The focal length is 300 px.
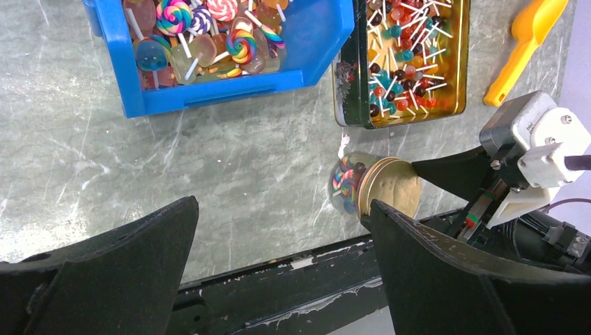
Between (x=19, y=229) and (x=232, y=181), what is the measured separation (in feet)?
0.547

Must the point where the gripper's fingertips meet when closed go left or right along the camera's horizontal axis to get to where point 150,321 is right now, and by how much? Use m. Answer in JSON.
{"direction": "left", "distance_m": 0.044}

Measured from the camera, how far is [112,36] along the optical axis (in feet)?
0.458

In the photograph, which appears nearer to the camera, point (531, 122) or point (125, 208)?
point (531, 122)

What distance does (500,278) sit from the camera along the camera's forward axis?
0.057m

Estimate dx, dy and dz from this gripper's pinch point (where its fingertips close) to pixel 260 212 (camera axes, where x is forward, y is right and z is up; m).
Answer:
(0.173, -0.031, -0.029)

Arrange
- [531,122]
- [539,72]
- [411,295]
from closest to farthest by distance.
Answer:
[411,295], [531,122], [539,72]

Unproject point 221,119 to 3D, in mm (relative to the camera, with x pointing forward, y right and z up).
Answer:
(284, -69, 47)

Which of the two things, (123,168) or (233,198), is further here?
(233,198)

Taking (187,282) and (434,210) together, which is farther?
(434,210)

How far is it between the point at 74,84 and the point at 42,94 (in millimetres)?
21

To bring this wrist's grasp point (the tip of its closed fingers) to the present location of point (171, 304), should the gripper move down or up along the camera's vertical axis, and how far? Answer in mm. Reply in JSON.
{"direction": "down", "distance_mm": 38}

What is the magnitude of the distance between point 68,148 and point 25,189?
0.041 metres

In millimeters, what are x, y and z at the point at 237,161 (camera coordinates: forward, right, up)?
(300, -57, 8)

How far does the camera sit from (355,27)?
294 millimetres

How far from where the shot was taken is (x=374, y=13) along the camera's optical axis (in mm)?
338

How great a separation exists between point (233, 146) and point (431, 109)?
0.286m

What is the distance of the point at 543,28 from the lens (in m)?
0.473

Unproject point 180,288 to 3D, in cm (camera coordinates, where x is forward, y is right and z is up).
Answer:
(29.3, -11.2, -11.7)

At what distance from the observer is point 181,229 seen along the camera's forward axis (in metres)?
0.129

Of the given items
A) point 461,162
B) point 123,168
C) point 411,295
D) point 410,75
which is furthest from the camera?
point 410,75

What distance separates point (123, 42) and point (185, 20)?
87mm

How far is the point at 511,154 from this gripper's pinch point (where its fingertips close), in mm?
132

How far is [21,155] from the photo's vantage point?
21.6cm

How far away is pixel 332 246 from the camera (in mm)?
387

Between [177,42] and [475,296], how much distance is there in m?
0.241

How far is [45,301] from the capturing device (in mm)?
60
